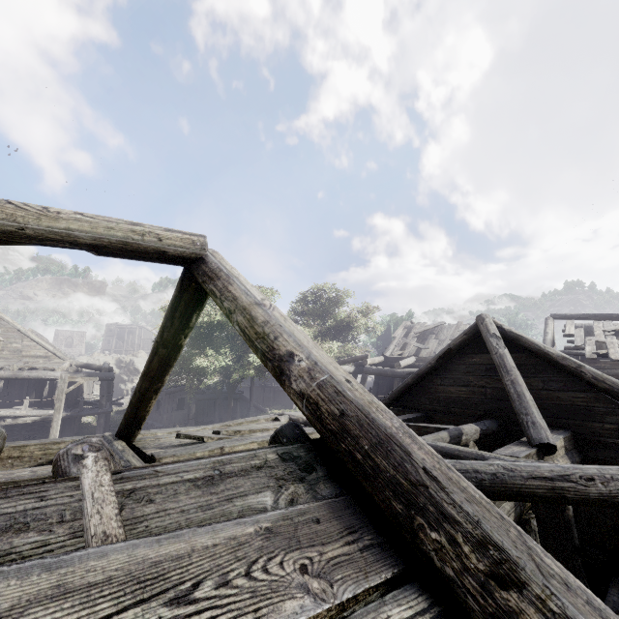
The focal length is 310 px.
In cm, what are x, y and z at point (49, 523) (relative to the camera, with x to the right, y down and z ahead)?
(-91, 75, 109)

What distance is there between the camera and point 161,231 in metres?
3.67

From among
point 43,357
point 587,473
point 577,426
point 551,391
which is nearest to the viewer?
point 587,473

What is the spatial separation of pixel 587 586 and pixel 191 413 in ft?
82.9

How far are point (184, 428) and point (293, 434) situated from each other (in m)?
7.10

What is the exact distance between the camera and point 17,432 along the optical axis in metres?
19.7

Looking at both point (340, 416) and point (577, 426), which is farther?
point (577, 426)

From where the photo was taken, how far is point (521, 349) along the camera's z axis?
9.16 meters

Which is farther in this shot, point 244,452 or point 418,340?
point 418,340

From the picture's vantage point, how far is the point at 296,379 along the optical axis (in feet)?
7.00

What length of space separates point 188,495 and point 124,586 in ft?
1.54

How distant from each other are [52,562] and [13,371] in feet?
81.7

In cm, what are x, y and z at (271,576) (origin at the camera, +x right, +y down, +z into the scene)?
(-14, 95, 110)

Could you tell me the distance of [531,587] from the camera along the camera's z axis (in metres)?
1.12

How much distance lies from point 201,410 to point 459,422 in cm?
2472

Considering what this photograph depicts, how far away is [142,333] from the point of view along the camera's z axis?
7006cm

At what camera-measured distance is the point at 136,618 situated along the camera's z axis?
0.84 meters

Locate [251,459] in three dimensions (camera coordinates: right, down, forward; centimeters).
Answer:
(-32, 84, 173)

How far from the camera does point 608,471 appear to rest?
3.55 m

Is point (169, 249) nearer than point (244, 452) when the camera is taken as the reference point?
No

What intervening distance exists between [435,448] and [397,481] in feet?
18.3

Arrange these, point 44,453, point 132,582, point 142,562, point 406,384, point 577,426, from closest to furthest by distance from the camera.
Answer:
point 132,582, point 142,562, point 44,453, point 577,426, point 406,384

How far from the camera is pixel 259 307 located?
2814 millimetres
